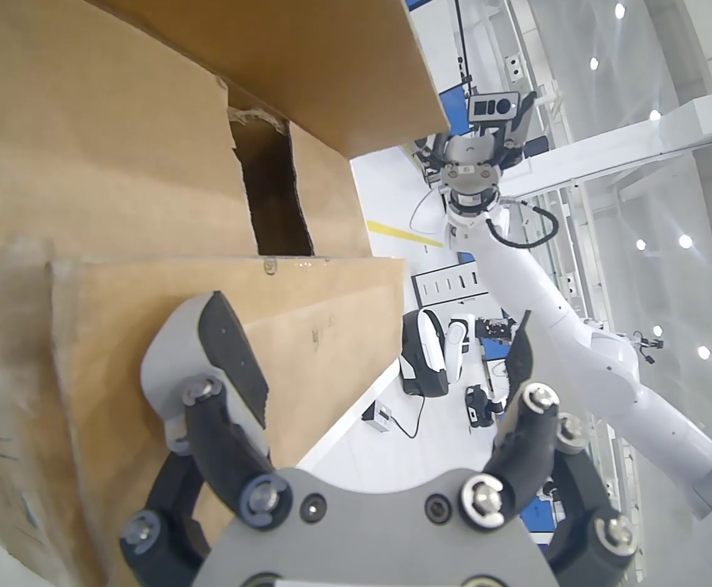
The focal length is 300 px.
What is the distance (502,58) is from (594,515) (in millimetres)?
6930

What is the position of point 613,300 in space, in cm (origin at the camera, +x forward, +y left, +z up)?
(594.7, -559.5, -13.8)

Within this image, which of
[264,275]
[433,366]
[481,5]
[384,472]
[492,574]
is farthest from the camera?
[481,5]

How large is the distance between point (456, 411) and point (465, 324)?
1836 mm

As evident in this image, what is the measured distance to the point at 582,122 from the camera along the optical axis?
5104mm

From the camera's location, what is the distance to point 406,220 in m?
3.604

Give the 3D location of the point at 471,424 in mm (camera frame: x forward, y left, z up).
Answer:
(4129, -1661, -1897)

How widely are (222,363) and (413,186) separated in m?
4.560

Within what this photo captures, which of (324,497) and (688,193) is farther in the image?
(688,193)

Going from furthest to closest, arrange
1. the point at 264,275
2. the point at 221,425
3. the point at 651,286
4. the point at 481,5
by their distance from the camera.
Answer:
the point at 651,286 > the point at 481,5 > the point at 264,275 > the point at 221,425

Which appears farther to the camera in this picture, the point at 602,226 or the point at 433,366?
the point at 602,226

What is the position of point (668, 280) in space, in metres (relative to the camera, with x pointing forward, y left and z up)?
(5.044, -6.020, 0.268)

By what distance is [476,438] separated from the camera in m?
4.265

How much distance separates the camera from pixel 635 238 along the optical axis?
562.8 cm

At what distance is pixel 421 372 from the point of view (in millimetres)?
2223

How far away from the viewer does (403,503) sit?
0.059 meters

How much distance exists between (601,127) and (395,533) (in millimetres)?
7317

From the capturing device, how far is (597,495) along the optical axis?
0.210 feet

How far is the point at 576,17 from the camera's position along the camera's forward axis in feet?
14.704

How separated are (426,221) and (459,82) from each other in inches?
72.16

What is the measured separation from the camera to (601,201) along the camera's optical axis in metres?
5.843

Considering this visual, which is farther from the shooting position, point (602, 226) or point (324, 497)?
point (602, 226)

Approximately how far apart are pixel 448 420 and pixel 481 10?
613.5 centimetres
